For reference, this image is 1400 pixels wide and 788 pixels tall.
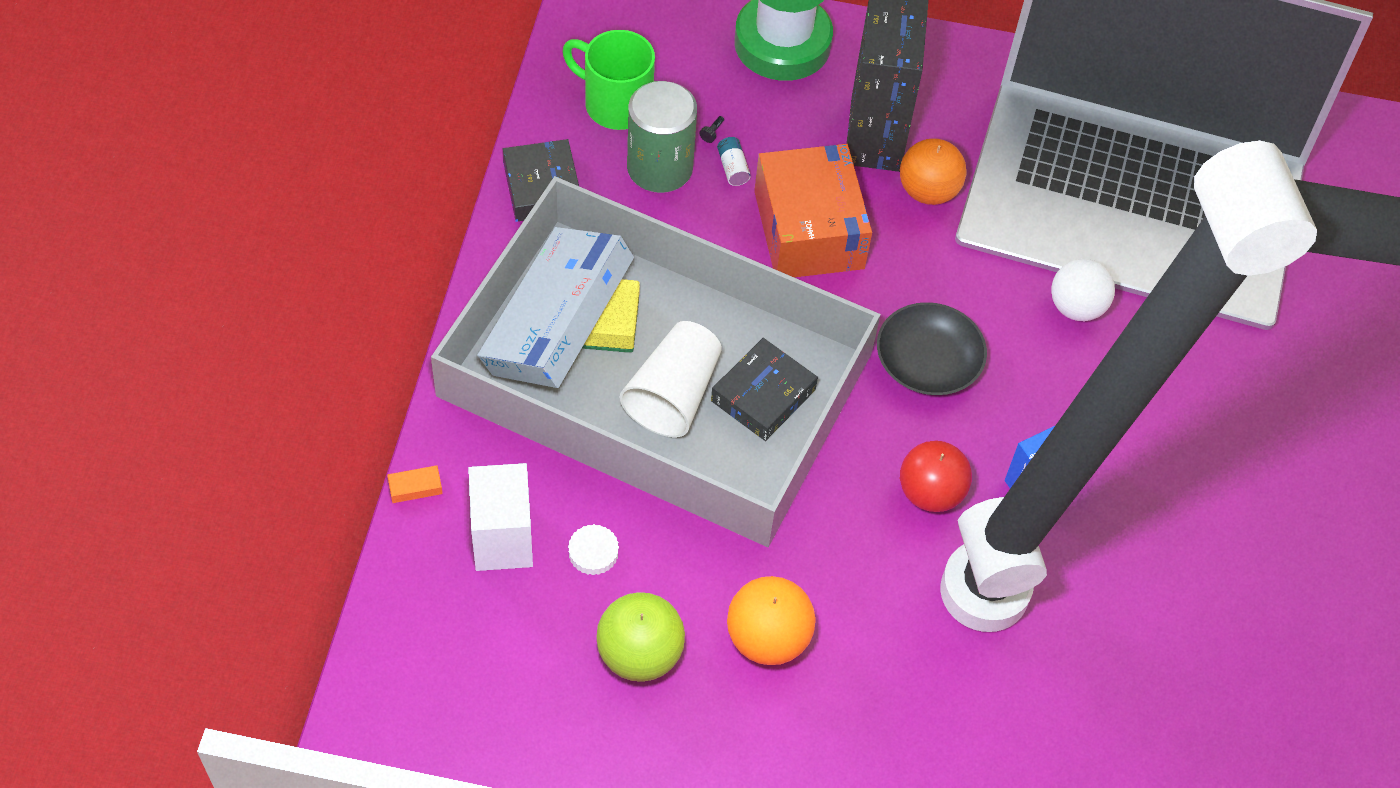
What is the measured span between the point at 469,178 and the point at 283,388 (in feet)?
1.514

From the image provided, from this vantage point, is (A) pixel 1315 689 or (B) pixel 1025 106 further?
(B) pixel 1025 106

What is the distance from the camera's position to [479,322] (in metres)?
2.001

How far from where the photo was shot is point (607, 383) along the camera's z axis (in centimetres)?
199.9

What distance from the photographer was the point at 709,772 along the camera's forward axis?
5.852 ft

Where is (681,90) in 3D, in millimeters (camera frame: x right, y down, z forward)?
(-20, -328, 2074)

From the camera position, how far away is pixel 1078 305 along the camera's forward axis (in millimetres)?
2028

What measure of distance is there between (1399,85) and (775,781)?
1.977 meters

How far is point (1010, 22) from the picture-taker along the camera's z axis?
3215mm

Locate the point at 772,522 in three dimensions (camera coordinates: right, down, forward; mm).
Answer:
(70, 125, 1865)

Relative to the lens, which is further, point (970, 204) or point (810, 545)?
point (970, 204)

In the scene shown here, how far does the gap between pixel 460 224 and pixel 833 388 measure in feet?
3.573

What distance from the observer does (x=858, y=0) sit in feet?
10.580

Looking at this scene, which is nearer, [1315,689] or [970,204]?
[1315,689]

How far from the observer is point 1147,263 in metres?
2.104

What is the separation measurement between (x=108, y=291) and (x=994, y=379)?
1.447m

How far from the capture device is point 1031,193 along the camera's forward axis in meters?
2.148
